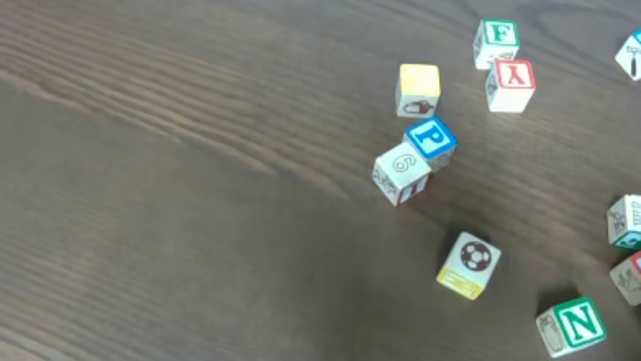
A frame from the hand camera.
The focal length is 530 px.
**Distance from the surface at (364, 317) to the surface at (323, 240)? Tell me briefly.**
Looks like 6.3 cm.

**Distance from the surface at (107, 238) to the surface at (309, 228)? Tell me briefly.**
Looks like 14.1 cm.

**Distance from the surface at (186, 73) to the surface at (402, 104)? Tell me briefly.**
Looks like 18.1 cm.

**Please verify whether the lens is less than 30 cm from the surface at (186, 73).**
No.

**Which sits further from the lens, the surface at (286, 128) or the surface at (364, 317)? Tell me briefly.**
I'd go with the surface at (286, 128).

